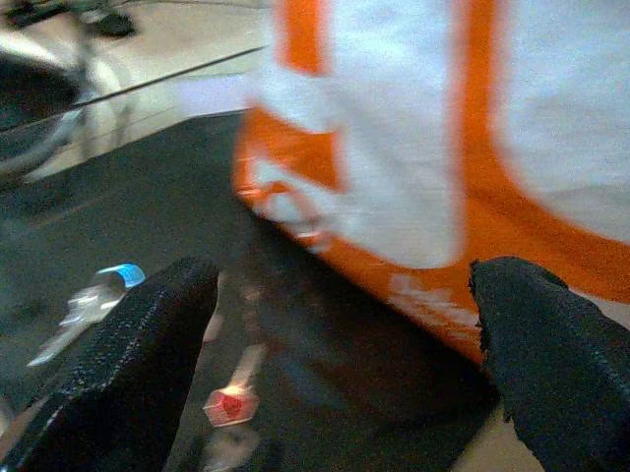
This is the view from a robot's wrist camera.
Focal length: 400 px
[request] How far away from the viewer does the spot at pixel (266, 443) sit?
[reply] Looks like 21.7 cm.
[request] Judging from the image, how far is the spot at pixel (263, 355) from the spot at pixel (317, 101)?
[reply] Estimated: 15.3 cm.
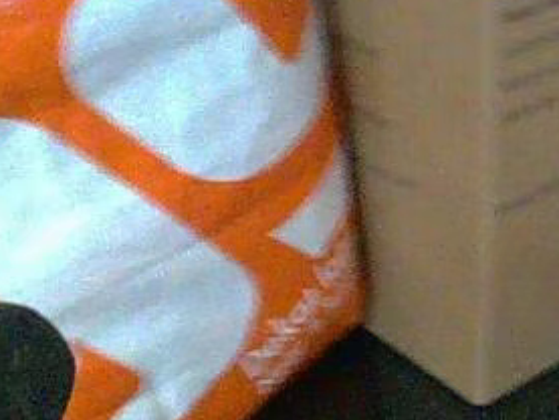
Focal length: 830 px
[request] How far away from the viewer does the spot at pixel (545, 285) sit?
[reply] Looks like 39.5 cm.
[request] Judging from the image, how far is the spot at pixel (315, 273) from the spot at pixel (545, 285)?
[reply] Estimated: 11.0 cm.
